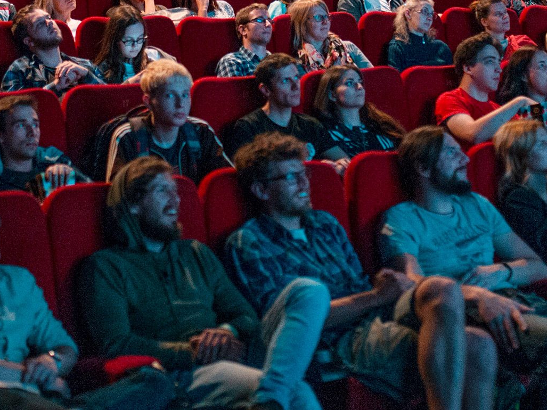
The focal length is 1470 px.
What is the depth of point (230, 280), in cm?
444.0
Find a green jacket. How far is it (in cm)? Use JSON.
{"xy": [157, 297], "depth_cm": 429.8}
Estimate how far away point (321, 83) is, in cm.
560.7
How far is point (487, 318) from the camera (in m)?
4.31
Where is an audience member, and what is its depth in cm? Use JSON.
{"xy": [3, 339], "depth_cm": 410.7}
